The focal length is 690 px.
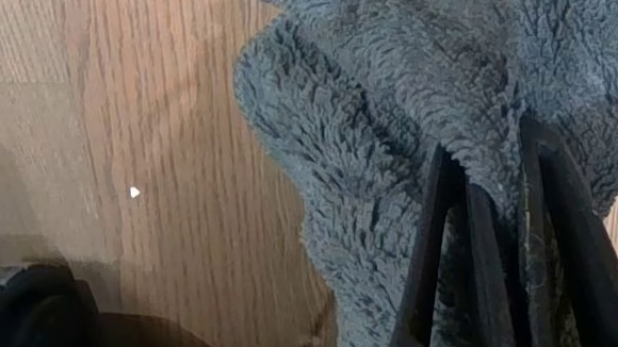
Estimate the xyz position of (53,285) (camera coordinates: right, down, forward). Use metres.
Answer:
(-0.183, 0.081, 0.545)

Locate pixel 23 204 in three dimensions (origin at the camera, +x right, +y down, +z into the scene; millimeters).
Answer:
(-208, 22, 558)

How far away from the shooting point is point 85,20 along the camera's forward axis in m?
0.486

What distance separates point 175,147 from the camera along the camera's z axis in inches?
20.18

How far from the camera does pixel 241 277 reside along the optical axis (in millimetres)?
548

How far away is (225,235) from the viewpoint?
535mm

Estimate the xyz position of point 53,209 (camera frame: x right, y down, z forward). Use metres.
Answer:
(-0.186, 0.026, 0.555)

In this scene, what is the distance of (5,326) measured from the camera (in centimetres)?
49.1

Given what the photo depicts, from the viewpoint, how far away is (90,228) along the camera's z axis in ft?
1.824

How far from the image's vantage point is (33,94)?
517mm

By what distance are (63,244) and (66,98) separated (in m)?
0.120

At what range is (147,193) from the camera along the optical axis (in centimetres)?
53.2

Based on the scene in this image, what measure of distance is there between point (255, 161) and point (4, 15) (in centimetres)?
18.8

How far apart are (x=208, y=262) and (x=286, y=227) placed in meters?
0.070

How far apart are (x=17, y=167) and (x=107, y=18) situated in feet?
0.459

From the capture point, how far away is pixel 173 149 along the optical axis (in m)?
0.514
